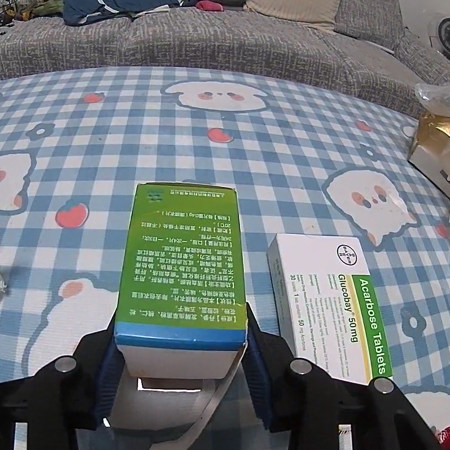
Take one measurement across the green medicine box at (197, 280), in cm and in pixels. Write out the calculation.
Real size ≈ 4.6 cm
Edges: (121, 280), (244, 281)
Size in pixels = √((244 − 121)² + (281 − 280)²) = 123 px
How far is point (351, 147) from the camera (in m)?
0.266
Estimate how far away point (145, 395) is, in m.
0.126
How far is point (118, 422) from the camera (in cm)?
11.8
